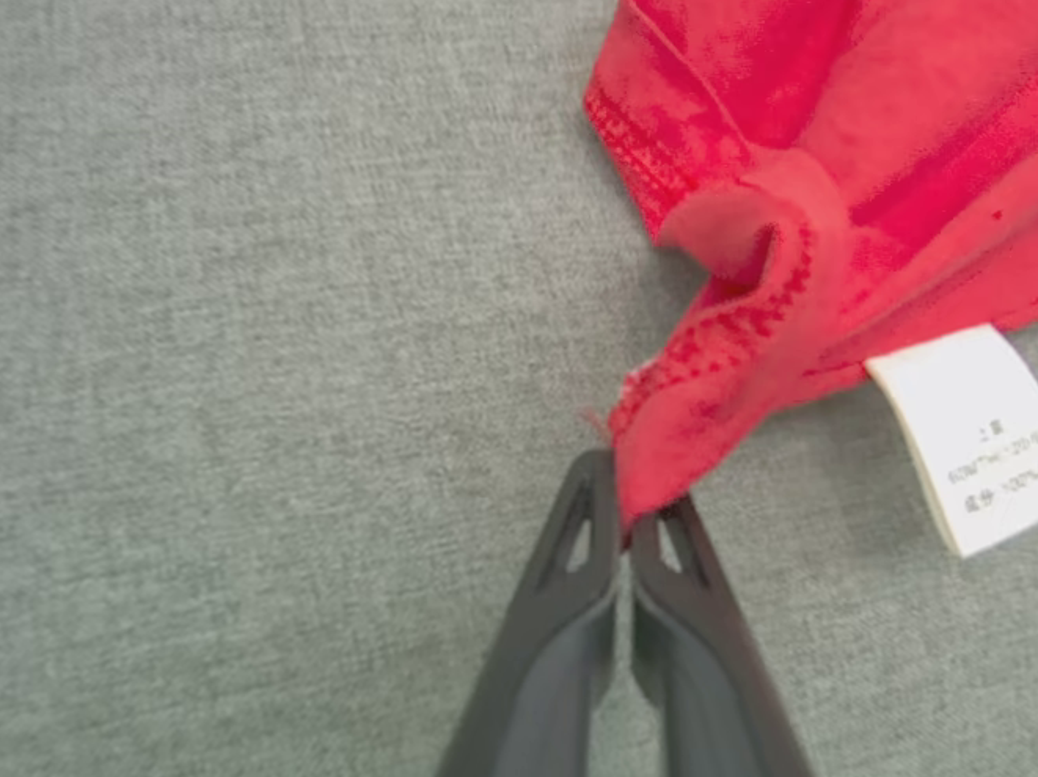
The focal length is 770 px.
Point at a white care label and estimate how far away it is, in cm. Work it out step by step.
Location: (975, 415)
Opposite edges: (937, 339), (1023, 531)
Size in pixels = √((1023 − 937)² + (531 − 339)²) = 210 px
Real size ≈ 3.1 cm
Distance from the camera = focal length × real size / size in pixels = 770 × 3.1 / 210 = 11.4 cm
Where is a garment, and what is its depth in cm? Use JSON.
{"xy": [955, 101], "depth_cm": 12.5}
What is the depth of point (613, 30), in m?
0.132
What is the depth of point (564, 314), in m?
0.126
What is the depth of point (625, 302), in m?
0.129
